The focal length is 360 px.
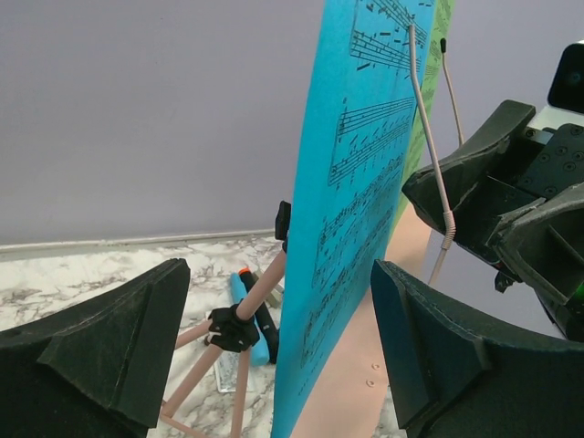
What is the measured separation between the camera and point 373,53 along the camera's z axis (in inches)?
4.93

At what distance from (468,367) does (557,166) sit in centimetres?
21.1

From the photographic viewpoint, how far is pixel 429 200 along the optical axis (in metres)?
0.201

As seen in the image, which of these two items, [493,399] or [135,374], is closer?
[493,399]

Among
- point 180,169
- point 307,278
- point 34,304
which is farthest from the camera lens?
point 180,169

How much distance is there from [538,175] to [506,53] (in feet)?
2.551

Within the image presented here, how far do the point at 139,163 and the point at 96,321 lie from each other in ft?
2.145

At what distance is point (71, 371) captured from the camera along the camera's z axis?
71 mm

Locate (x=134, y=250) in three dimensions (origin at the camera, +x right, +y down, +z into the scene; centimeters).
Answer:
(-34.9, 5.9, 77.5)

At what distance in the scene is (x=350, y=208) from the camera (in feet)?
0.514

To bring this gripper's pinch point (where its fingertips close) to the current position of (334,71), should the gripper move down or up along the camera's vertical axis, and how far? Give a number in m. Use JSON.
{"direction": "up", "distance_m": 0.060}

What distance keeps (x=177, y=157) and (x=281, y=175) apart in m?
0.317

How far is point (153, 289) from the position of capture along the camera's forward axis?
0.112 m

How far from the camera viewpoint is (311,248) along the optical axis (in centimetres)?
12.1

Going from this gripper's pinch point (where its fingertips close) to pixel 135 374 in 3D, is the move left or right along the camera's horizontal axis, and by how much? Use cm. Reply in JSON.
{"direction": "left", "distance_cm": 3.8}

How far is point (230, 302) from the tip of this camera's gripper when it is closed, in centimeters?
69.7

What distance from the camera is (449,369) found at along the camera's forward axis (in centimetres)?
7.6

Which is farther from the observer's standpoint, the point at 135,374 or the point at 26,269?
the point at 26,269

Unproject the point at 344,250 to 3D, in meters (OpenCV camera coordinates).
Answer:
(0.023, 0.013, 0.167)

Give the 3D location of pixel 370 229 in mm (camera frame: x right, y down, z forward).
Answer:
(46, 4, 219)

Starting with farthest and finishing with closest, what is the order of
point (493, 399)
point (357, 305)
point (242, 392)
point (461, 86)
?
point (461, 86)
point (242, 392)
point (357, 305)
point (493, 399)

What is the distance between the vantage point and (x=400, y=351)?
0.360 feet

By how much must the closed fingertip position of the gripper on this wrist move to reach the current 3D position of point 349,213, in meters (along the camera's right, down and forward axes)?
(0.031, -0.023, 0.008)

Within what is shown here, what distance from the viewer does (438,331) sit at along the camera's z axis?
8.2 centimetres

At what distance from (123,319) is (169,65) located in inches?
22.11

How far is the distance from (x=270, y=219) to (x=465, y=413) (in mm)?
1026

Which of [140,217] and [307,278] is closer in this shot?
[307,278]
